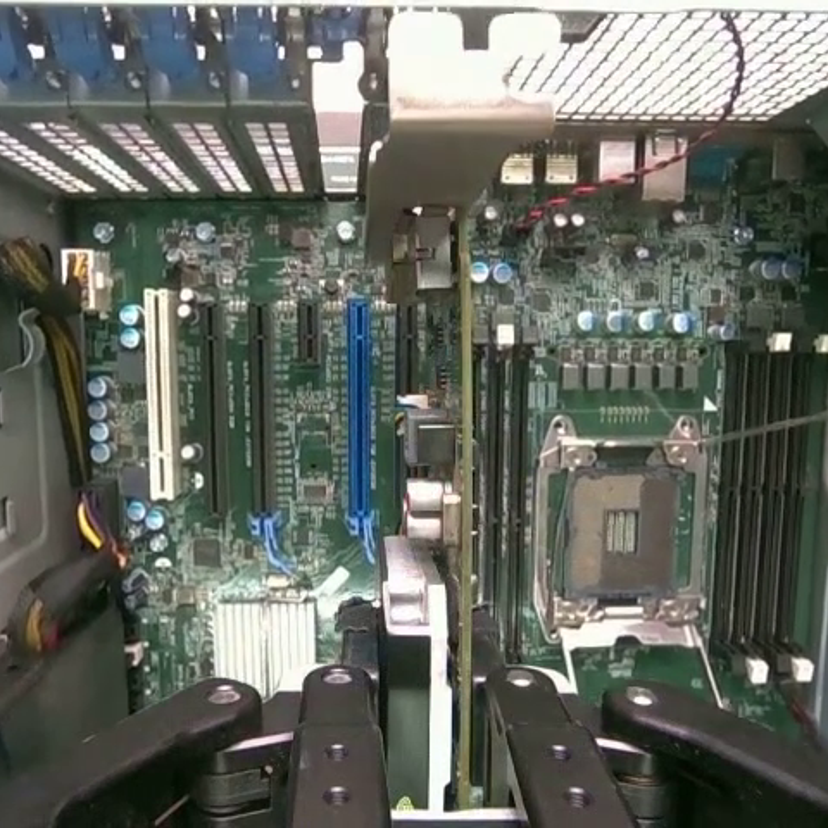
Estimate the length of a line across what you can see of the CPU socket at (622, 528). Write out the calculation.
Actual span ≈ 7.7 cm
Edge pixels: (533, 528), (704, 528)
Span in pixels = 704 - 533 = 171 px
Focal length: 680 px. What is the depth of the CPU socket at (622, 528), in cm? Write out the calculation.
Depth = focal length * actual span / span in pixels = 680 * 7.7 / 171 = 30.6 cm
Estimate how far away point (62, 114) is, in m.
0.18
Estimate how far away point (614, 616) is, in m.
0.30
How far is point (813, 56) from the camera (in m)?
0.19
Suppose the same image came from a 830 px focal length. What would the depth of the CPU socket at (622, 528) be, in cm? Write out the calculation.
Depth = focal length * actual span / span in pixels = 830 * 7.7 / 171 = 37.4 cm
